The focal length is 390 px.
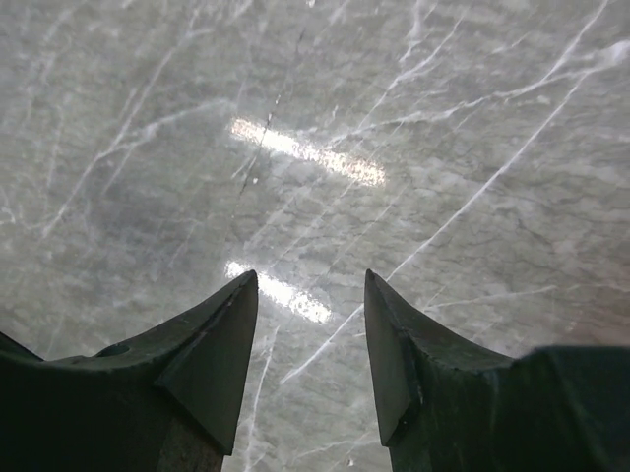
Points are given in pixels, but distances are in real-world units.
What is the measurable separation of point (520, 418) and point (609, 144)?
0.300 m

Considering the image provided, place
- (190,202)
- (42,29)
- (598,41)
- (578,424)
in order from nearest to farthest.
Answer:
(578,424), (598,41), (190,202), (42,29)

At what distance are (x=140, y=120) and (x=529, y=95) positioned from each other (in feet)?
1.109

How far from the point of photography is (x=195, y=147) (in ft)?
1.157

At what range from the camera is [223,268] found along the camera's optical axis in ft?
1.124

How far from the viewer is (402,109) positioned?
303mm

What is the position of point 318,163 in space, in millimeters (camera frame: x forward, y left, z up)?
(321, 4, 58)

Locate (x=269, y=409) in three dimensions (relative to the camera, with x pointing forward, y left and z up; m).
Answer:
(0.329, 0.046, -0.150)

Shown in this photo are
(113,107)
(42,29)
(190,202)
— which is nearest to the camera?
(190,202)

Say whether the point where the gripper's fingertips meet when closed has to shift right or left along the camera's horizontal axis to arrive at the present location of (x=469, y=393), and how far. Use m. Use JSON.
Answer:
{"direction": "right", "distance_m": 0.024}

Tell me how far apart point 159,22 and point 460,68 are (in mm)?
281

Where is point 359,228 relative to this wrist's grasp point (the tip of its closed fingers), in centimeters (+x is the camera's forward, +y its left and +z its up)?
(16.2, -3.5, 2.3)

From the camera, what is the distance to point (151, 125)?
1.202 feet

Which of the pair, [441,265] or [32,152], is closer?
[441,265]

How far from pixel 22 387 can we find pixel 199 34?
0.381 metres

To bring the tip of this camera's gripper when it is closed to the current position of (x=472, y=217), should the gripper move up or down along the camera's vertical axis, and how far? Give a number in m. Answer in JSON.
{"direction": "up", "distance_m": 0.031}

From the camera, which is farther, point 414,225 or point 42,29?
point 42,29

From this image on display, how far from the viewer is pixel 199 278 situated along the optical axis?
0.349m

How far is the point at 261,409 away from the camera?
331 mm

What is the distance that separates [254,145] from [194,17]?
13.9 centimetres

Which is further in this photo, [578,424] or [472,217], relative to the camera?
[472,217]

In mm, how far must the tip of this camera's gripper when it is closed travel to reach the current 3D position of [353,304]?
169

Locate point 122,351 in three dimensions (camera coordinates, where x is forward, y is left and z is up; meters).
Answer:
(0.077, 0.040, -0.023)

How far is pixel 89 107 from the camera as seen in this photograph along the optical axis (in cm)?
38.7

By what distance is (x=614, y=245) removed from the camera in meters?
0.263

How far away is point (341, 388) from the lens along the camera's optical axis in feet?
1.026

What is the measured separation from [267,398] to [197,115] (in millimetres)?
259
